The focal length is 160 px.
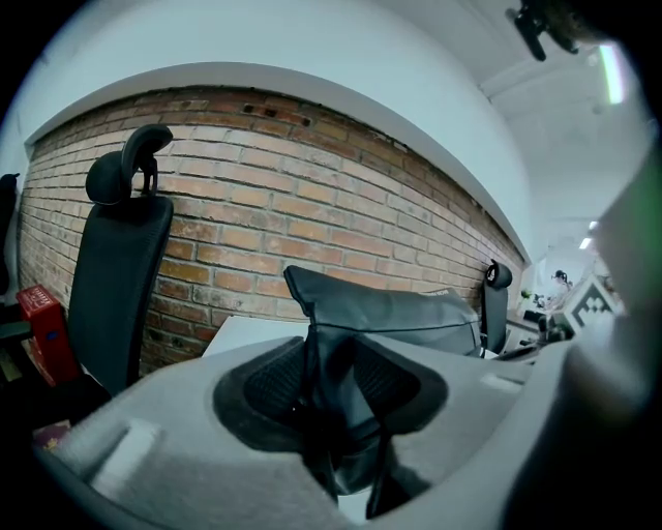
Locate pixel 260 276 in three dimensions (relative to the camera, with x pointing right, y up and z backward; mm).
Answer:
(-195, -39, -405)

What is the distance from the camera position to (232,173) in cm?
35.3

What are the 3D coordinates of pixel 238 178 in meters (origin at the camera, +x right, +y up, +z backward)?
(-0.254, 0.231, -0.360)

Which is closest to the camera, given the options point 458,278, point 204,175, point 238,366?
point 238,366

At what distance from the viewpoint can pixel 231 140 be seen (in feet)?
1.102

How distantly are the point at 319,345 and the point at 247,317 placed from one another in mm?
390

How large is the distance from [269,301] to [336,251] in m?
0.246

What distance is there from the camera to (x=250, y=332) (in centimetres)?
33.7

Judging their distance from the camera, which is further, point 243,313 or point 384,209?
point 384,209

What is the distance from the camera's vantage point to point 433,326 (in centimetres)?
14.9

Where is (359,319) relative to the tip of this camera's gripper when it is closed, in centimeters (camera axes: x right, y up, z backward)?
(1.5, 0.8, -1.0)

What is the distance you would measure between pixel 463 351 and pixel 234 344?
1.325 feet

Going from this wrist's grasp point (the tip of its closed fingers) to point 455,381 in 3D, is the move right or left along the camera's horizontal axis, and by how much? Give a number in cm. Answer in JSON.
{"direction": "right", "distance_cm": 4.3}

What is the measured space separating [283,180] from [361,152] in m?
0.282

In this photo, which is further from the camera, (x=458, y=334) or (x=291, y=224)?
(x=291, y=224)

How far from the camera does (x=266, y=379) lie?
67mm

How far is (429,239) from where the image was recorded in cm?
58.9

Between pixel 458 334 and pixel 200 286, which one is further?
pixel 200 286

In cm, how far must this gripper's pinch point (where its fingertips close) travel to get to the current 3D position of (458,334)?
16.8

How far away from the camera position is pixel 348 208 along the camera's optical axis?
18.31 inches

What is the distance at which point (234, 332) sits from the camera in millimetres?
315

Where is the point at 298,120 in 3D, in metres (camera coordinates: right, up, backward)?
(-0.103, 0.449, -0.385)

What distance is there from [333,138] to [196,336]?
2.484 feet

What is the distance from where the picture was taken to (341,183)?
0.451m

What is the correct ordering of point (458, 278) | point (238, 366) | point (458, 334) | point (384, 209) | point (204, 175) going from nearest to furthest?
1. point (238, 366)
2. point (458, 334)
3. point (204, 175)
4. point (384, 209)
5. point (458, 278)

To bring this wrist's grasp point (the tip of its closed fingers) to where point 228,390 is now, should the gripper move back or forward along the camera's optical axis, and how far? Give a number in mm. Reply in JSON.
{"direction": "back", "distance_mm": 64}

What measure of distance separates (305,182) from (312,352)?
437 millimetres
